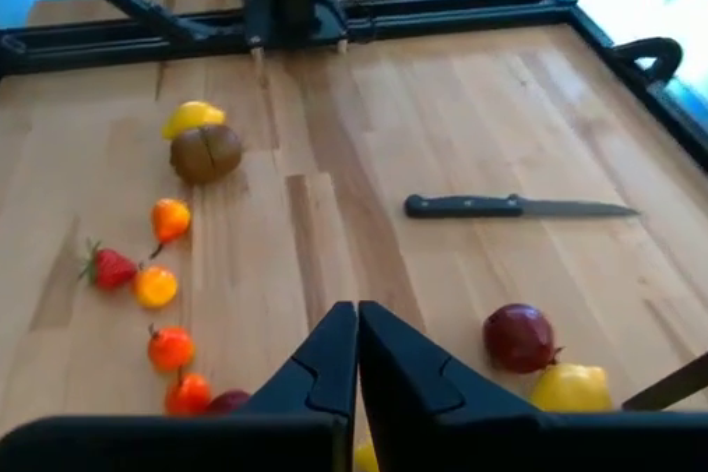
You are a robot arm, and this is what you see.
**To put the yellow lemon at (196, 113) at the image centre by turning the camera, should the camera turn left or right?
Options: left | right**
left

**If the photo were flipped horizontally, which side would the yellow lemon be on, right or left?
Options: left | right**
right

